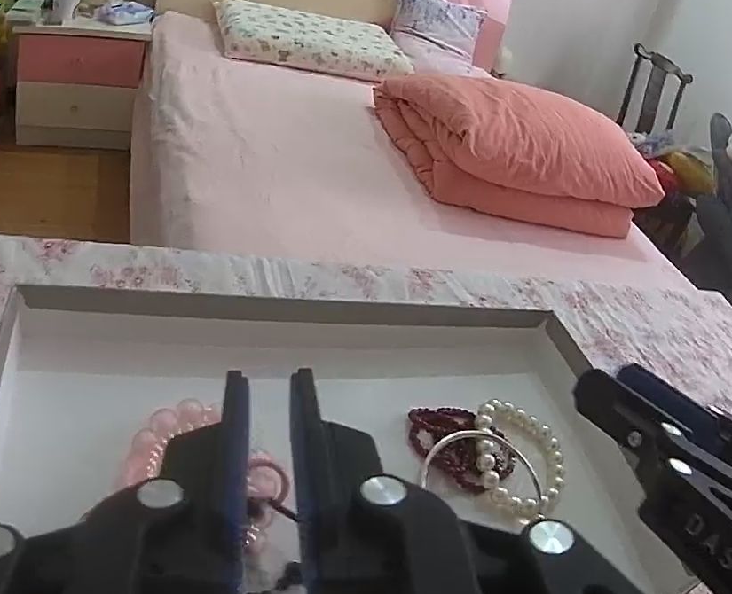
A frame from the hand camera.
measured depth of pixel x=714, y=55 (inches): 88
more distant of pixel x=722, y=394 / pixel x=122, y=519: pixel x=722, y=394
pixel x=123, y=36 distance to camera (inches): 58
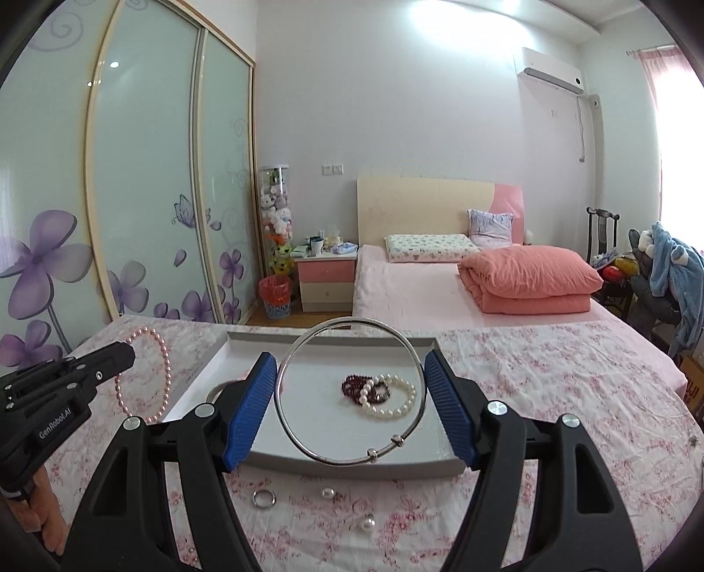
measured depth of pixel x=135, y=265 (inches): 37
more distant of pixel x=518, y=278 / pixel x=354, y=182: pixel x=354, y=182
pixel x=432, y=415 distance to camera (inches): 11
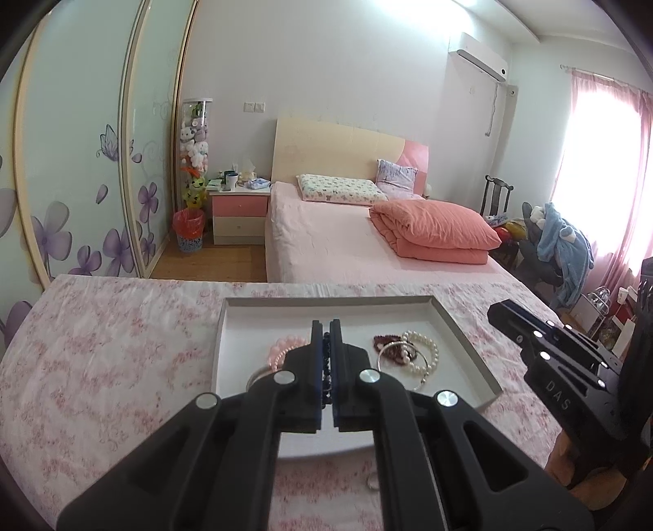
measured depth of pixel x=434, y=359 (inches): 12
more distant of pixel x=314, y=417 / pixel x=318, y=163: pixel x=318, y=163
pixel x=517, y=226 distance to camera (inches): 70
